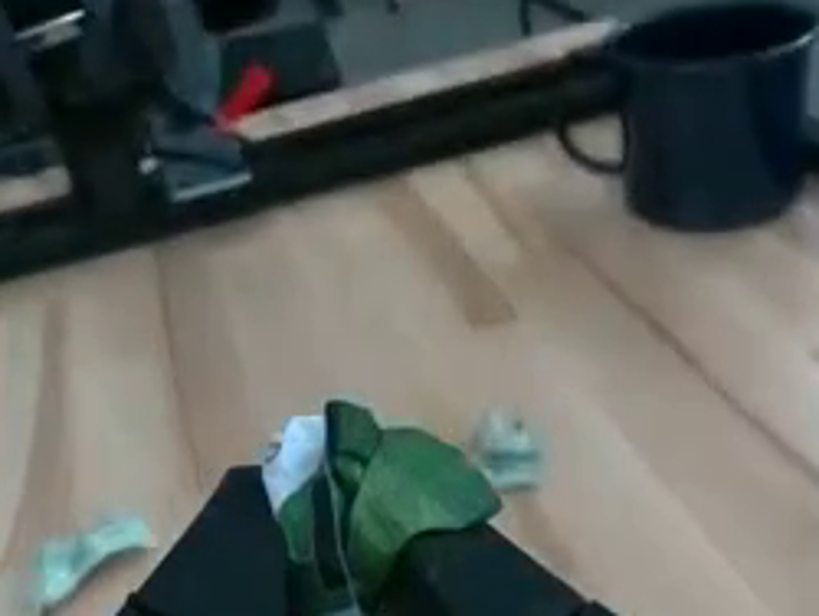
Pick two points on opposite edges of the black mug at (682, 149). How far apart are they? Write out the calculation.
Real size ~ 11.3 cm
Edge pixels: (678, 227), (692, 8)
Apparent size = sqrt((692 - 678)**2 + (227 - 8)**2) = 219 px
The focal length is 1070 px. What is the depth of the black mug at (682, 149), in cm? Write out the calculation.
Depth = focal length * real size / apparent size = 1070 * 11.3 / 219 = 55.2 cm
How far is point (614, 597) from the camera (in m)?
0.348
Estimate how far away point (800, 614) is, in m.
0.327
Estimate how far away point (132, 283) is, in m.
0.621
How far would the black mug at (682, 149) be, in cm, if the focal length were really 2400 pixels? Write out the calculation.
Depth = focal length * real size / apparent size = 2400 * 11.3 / 219 = 123.8 cm
